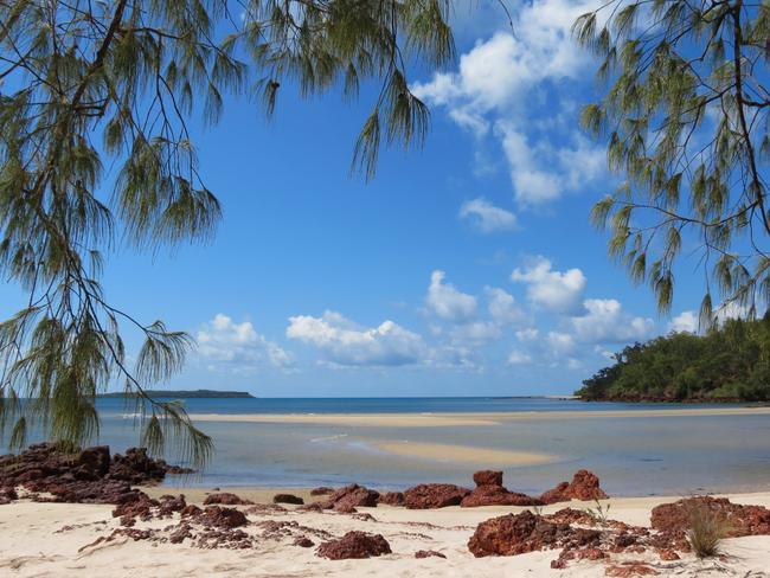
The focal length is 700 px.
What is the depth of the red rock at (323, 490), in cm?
1165.6
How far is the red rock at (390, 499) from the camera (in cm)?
1032.0
